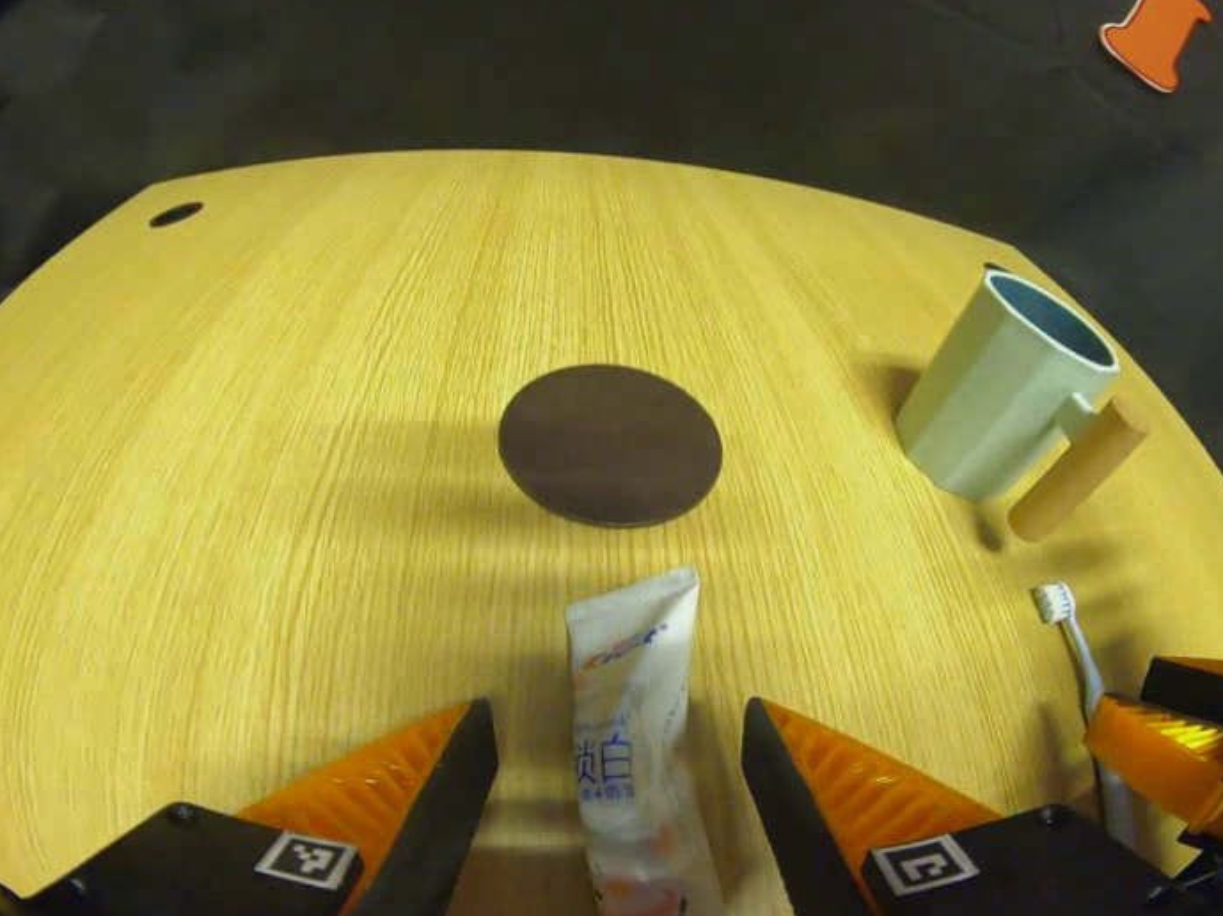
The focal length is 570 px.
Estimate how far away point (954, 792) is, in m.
0.085
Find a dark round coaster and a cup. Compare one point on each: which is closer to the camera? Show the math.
Dark round coaster: at (609, 442), depth ≈ 21.4 cm
Cup: at (994, 382), depth ≈ 18.9 cm
Compare the depths: 18.9 < 21.4
Closer to the camera: cup
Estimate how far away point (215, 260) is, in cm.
26.7
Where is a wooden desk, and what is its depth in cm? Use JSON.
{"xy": [229, 428], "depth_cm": 18.9}
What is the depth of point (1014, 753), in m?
0.150
